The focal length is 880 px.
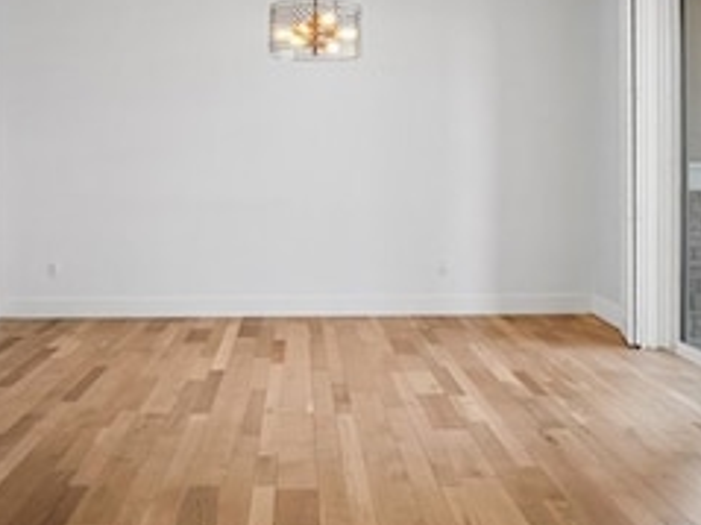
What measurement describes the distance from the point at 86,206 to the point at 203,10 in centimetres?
185

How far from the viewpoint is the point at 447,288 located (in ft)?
23.6

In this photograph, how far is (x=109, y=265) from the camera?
705 centimetres

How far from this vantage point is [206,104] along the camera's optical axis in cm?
695

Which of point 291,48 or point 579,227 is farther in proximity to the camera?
point 579,227

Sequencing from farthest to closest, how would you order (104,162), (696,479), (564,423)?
(104,162)
(564,423)
(696,479)

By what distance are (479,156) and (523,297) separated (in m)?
1.19

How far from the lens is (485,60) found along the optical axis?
23.1 ft

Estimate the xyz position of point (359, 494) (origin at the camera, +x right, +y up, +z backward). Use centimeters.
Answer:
(3, -85, -339)

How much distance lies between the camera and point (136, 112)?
6931 millimetres

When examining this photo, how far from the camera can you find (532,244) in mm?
7192

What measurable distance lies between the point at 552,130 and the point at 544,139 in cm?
10

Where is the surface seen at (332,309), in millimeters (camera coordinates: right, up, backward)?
(-151, -351, -7164)

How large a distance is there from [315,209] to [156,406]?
2.87 meters

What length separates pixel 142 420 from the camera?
170 inches

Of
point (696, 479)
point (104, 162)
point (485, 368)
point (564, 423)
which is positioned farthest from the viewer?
point (104, 162)

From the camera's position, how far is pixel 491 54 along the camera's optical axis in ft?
23.1

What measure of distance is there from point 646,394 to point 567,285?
2402 millimetres

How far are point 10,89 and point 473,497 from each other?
206 inches

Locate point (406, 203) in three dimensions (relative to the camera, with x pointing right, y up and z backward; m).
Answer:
(0.44, 0.50, -7.11)

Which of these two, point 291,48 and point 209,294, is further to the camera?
point 209,294

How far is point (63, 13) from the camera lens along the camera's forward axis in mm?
6804

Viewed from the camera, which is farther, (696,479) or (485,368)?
(485,368)
